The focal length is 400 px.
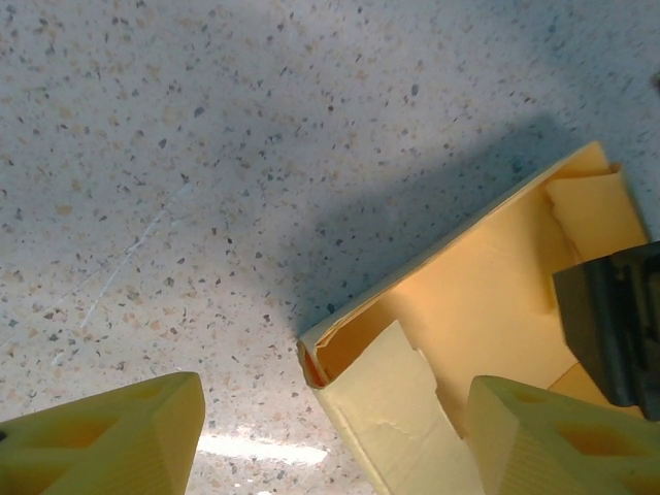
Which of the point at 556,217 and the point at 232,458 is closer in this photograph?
the point at 232,458

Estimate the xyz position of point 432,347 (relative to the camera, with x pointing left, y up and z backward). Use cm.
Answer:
(-4.8, -4.7, -18.8)

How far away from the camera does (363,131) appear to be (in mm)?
176

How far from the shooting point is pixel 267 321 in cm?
16.8

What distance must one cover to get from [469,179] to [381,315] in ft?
0.25

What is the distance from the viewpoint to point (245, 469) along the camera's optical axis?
6.57 inches

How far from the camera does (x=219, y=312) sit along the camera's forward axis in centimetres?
16.2

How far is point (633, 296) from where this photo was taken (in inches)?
5.31

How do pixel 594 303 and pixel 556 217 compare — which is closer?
pixel 594 303

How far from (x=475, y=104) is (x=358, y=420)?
150 millimetres

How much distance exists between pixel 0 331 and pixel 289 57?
0.494 ft

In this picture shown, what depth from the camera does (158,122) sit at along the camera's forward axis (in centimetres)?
15.4

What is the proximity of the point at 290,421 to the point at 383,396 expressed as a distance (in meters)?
0.05

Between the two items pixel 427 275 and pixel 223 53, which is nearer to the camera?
pixel 223 53

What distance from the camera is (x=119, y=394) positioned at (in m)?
0.08

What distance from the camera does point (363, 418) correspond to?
136 millimetres

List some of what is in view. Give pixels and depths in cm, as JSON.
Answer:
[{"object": "table", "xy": [187, 124], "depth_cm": 15.7}, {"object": "yellow paper box", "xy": [485, 299], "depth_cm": 19.4}]

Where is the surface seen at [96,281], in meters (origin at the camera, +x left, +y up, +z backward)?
(0.088, -0.013, -0.150)
